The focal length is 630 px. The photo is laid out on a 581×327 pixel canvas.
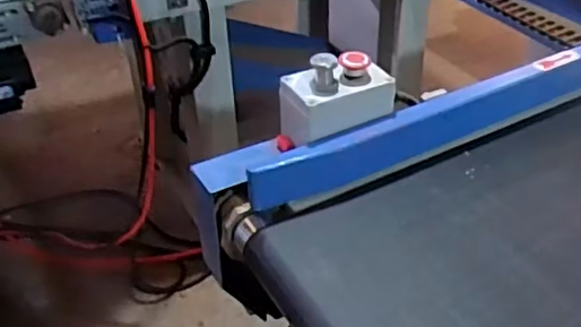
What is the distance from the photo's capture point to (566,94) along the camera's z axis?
899mm

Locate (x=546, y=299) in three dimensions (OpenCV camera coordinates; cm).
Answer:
(26.5, 13.9, 62.5)

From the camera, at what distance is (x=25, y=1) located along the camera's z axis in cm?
125.5

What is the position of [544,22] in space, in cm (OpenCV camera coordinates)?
(89.8, -49.9, 210.7)

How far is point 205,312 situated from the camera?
1.744 m

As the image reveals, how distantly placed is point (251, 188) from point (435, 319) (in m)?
0.256

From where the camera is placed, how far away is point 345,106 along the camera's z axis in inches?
29.89

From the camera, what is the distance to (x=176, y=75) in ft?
6.036

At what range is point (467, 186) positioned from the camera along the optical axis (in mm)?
765

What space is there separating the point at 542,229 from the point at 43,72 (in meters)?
2.315

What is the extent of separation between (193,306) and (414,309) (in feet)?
3.987

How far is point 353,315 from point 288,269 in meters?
0.092

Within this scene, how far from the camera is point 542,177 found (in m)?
0.773

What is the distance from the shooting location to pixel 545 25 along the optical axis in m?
2.085

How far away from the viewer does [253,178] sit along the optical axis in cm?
72.4

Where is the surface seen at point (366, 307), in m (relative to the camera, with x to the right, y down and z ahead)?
(0.079, 0.143, 0.631)

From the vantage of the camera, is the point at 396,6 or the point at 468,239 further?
the point at 396,6

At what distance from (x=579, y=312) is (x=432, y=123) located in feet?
0.985

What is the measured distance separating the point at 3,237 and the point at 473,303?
170.2 centimetres
